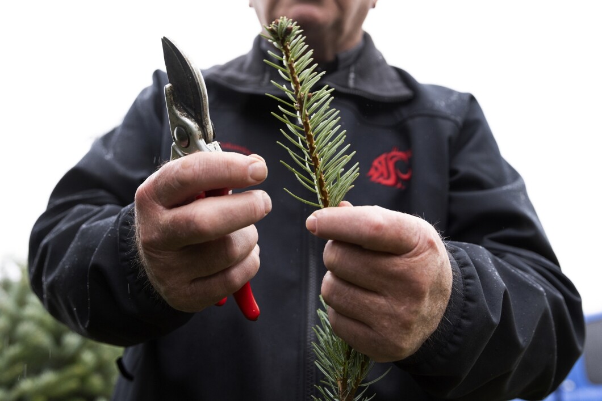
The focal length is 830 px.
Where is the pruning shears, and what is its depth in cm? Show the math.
Location: (196, 133)
Opposite edges: (164, 37), (249, 319)
Apparent span = √((249 − 164)² + (319 − 37)²) = 295 px
True span ≈ 20.7 cm
Distance from the camera = focal length × true span / apparent span = 830 × 20.7 / 295 = 58.2 cm
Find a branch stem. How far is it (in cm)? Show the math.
Location: (305, 123)
Opposite edges: (283, 38), (327, 206)
Apparent span = √((327 − 283)² + (206 − 38)²) = 174 px
True span ≈ 11.5 cm
Distance from the camera = focal length × true span / apparent span = 830 × 11.5 / 174 = 54.9 cm
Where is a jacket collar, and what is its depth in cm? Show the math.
Location: (343, 80)
Opposite edges: (204, 71), (400, 76)
Apparent span = √((400 − 204)² + (76 − 71)²) = 196 px
True span ≈ 22.1 cm
Distance from the camera = focal length × true span / apparent span = 830 × 22.1 / 196 = 93.6 cm
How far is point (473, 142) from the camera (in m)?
0.92
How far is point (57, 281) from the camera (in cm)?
76.6
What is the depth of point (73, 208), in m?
0.83
